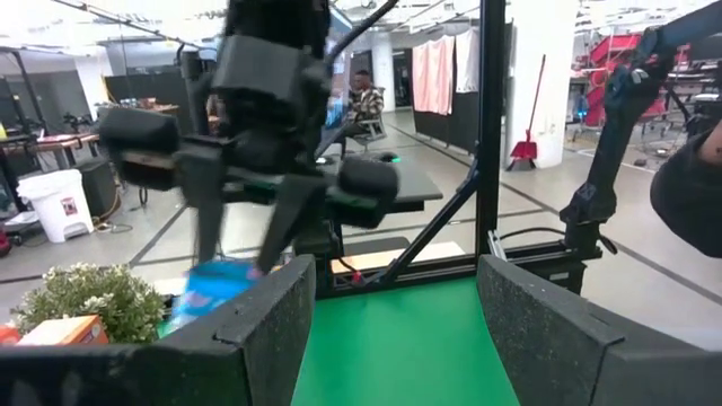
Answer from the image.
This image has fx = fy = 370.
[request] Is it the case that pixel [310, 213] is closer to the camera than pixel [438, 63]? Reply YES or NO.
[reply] YES
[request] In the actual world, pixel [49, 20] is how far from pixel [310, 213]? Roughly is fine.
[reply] approximately 5.6 m
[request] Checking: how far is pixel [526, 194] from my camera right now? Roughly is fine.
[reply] approximately 3.8 m
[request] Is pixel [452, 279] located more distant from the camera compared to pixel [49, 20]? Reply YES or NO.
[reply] NO
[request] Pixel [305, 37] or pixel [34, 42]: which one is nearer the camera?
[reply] pixel [305, 37]
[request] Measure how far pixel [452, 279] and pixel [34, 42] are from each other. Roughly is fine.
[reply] approximately 5.5 m
